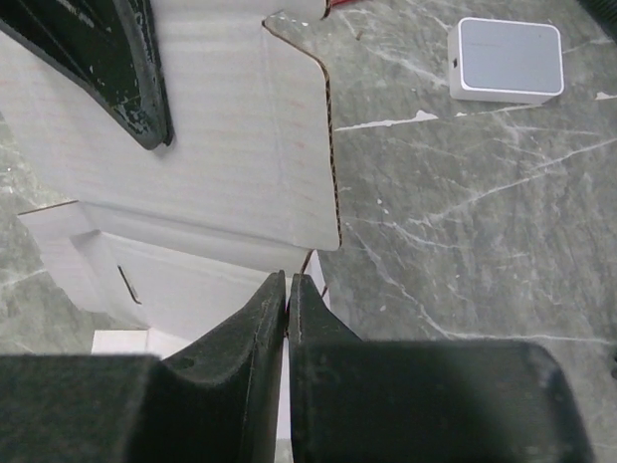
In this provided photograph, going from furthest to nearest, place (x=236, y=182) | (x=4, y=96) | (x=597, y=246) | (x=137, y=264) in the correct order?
(x=597, y=246)
(x=137, y=264)
(x=4, y=96)
(x=236, y=182)

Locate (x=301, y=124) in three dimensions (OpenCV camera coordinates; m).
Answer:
(-0.002, -0.030, 0.123)

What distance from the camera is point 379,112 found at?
0.39 metres

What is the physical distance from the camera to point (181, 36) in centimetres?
12.6

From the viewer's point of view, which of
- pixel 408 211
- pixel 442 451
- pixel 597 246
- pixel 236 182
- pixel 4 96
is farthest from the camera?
pixel 597 246

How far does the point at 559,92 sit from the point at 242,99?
38.2 cm

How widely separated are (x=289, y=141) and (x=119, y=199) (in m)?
0.10

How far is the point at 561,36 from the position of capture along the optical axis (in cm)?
43.2

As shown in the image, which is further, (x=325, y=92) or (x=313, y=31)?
(x=313, y=31)

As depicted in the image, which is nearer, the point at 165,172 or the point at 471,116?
the point at 165,172

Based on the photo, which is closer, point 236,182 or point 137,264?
point 236,182

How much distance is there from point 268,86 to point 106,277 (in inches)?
7.60

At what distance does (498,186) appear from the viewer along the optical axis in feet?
1.33

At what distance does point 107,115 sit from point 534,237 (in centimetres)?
38.3

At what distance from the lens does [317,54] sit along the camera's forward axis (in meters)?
0.39

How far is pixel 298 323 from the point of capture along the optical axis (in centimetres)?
9.8

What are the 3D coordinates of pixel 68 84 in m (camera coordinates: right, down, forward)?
(-0.089, -0.055, 0.158)

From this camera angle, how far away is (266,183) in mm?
144

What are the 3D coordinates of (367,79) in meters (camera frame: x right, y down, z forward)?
(0.054, -0.139, 0.394)

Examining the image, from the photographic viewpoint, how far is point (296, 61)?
11.3 cm

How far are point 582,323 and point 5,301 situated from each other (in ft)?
1.64

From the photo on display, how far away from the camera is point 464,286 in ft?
1.28

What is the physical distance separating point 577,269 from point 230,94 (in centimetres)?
40.4
